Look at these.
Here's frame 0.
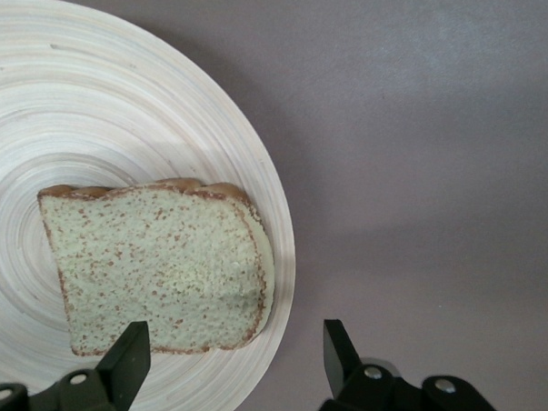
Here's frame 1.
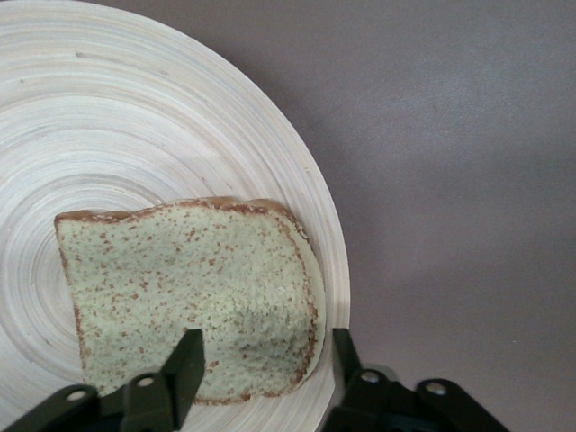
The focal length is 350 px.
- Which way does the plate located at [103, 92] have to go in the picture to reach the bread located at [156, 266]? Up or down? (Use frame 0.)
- Down
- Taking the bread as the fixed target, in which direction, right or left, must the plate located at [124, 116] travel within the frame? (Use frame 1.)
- Right
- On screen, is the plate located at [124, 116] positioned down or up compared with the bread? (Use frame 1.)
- Up
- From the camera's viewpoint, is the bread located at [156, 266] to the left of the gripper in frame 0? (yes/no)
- Yes
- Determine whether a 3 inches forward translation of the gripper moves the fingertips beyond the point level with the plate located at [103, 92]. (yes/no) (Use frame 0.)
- Yes
